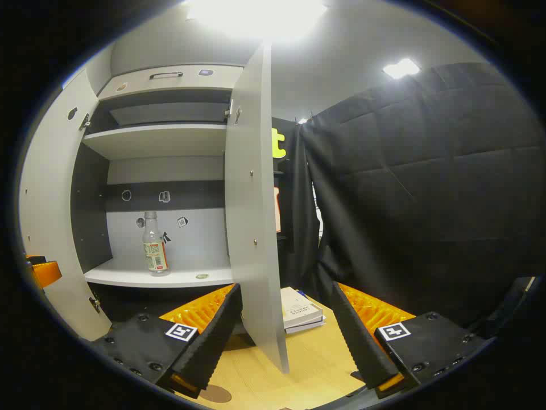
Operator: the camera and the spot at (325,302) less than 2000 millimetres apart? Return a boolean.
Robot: True
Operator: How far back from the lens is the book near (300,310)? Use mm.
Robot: 523 millimetres
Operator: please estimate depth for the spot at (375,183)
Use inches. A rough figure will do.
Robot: 30 inches
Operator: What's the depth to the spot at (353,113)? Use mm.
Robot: 862 millimetres
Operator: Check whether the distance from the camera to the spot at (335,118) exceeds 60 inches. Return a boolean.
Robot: False
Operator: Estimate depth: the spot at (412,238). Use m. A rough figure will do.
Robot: 0.58 metres
